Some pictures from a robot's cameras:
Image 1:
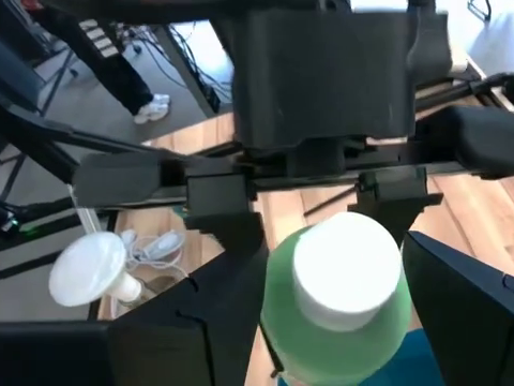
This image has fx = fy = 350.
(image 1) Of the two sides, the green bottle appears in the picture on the right.
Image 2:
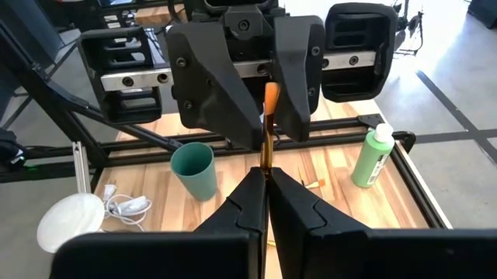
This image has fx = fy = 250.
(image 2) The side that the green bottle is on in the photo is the right.
